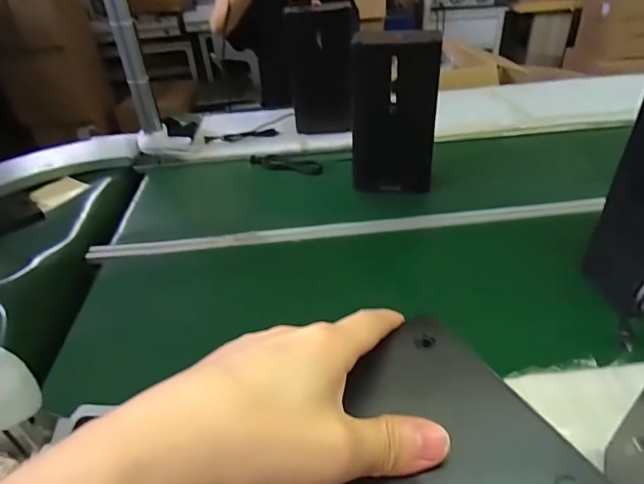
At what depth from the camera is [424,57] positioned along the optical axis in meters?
0.940

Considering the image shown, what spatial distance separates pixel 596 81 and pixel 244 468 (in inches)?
77.08

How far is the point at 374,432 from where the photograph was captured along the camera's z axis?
0.188 meters

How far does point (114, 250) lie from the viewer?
0.970m

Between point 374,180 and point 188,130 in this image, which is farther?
point 188,130

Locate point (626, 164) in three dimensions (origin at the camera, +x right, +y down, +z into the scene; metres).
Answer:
(0.479, -0.122, 0.705)

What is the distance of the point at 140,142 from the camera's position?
4.139 ft

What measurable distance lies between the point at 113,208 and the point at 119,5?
481mm

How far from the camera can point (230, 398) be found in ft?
0.538

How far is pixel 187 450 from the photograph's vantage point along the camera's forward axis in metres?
0.150

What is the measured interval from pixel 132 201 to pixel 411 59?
0.753m

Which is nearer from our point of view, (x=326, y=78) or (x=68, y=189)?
(x=68, y=189)

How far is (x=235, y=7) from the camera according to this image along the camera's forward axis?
1318 mm

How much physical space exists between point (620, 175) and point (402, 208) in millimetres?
494

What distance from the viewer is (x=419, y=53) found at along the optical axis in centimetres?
93.9

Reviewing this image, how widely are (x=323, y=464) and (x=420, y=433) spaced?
0.055 meters

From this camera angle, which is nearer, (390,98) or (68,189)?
(390,98)

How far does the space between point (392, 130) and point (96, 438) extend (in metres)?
0.980

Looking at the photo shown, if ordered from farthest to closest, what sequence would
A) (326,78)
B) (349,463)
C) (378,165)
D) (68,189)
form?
(326,78) → (68,189) → (378,165) → (349,463)

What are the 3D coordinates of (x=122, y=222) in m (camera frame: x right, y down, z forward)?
(-0.477, -0.046, 1.071)

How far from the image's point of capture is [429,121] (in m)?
1.015

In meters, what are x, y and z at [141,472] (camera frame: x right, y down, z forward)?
(-0.058, 0.074, 0.145)

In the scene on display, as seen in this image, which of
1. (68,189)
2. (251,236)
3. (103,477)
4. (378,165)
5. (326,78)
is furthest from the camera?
(326,78)
